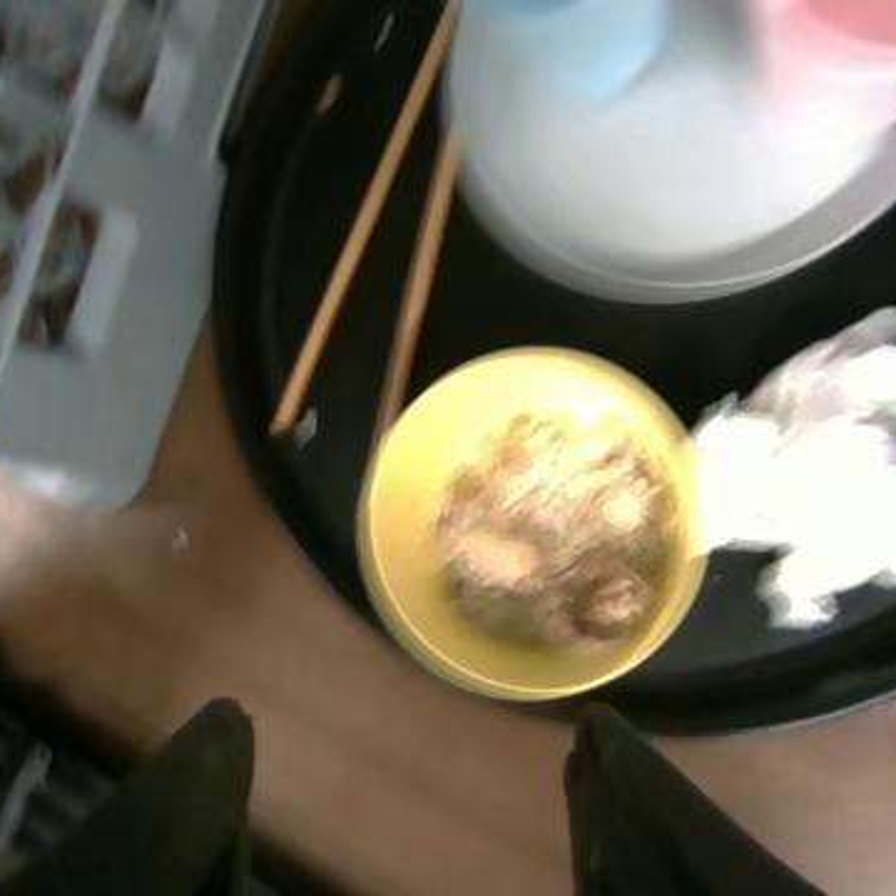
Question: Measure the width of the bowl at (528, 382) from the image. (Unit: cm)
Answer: 11.9

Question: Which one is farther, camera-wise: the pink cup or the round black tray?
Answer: round black tray

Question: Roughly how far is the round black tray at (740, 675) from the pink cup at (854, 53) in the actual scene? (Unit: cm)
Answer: 21.2

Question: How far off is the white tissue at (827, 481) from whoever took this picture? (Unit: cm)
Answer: 26.8

